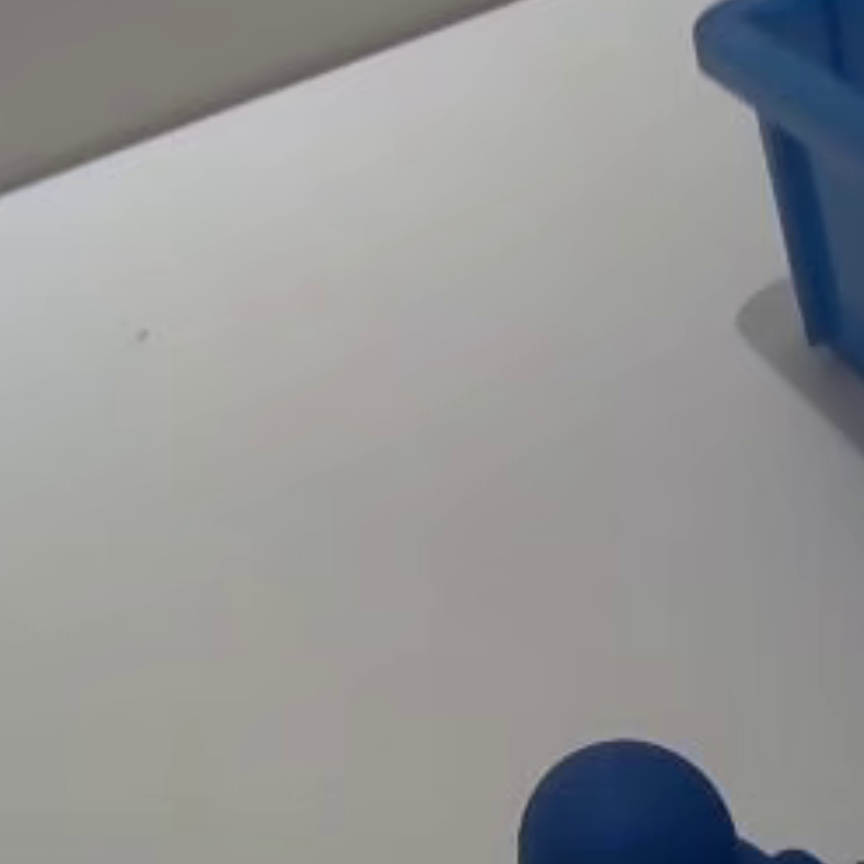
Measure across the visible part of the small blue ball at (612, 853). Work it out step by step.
True span ≈ 2.5 cm
Edge pixels: (519, 853), (736, 853)
Apparent span = 736 − 519 = 217 px
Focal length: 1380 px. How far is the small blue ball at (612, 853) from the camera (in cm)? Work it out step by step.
Depth = focal length × true span ÷ apparent span = 1380 × 2.5 ÷ 217 = 15.9 cm
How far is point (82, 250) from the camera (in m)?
0.39
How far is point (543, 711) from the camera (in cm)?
23.2
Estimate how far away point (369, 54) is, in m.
0.48
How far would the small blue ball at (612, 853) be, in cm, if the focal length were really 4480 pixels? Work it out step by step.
Depth = focal length × true span ÷ apparent span = 4480 × 2.5 ÷ 217 = 51.6 cm
